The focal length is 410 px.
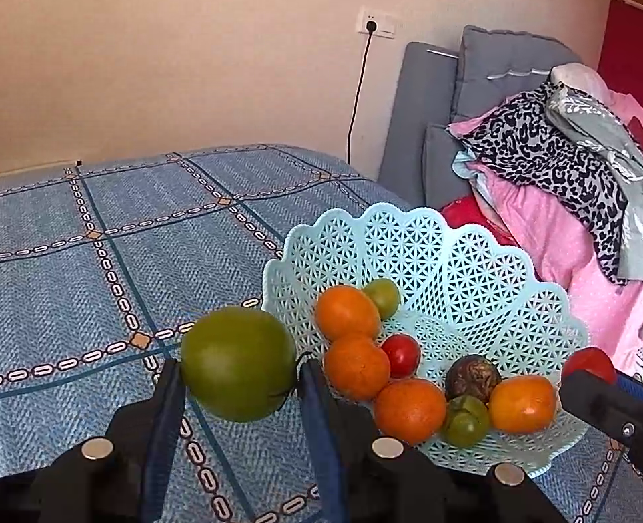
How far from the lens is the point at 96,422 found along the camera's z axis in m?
0.179

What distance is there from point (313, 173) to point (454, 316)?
0.240 metres

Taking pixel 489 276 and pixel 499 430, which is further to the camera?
pixel 489 276

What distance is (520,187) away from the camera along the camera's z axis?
1242 millimetres

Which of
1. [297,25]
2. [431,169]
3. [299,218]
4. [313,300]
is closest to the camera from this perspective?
[313,300]

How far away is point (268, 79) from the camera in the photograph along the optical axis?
1.151m

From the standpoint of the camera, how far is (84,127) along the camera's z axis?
2.928ft

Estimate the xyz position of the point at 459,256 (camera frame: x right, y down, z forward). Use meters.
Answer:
(0.110, -0.004, 0.313)

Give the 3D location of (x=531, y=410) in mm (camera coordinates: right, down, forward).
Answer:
(116, 76, 190)

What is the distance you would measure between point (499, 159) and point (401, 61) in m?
0.507

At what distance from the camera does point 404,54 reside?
1.396 metres

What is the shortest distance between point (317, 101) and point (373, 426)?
133.2 centimetres

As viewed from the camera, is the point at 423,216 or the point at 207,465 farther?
the point at 423,216

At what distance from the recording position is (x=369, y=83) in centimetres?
138.2

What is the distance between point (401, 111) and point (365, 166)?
0.267 meters

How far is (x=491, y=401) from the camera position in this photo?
0.207 m

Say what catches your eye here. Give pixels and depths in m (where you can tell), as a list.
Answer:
- large green fruit [239,364]: 0.106 m
- pale blue lattice basket [464,259]: 0.312 m
- blue checked cloth [11,312]: 0.209 m
- cable [355,99]
- small red fruit [401,356]: 0.235 m
- dark round fruit [472,377]: 0.230 m

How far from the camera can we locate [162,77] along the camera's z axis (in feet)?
3.132
